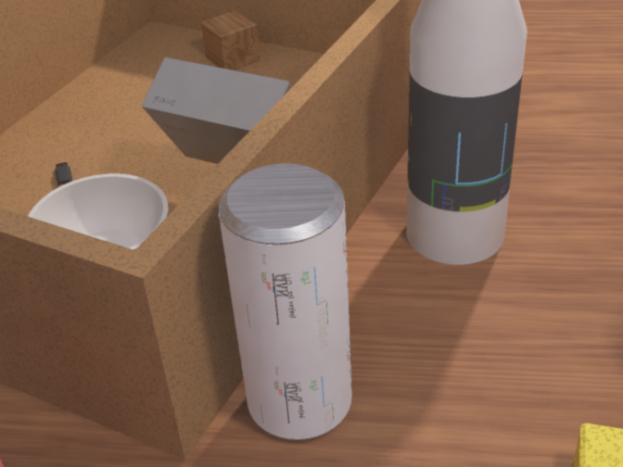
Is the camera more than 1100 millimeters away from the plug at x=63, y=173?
No.
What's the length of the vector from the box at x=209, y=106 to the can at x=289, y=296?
~173 millimeters
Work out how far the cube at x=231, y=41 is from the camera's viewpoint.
The depth is 705 millimeters.
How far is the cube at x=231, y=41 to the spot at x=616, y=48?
The distance is about 309 millimeters.
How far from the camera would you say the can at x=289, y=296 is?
I'd say 373 millimeters.
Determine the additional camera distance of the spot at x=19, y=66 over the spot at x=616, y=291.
Roughly 158 millimeters farther from the camera.
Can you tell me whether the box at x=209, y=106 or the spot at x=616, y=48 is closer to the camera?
It looks like the box at x=209, y=106 is nearer.
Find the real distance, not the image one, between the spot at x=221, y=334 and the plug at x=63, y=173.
Close to 235 millimeters.
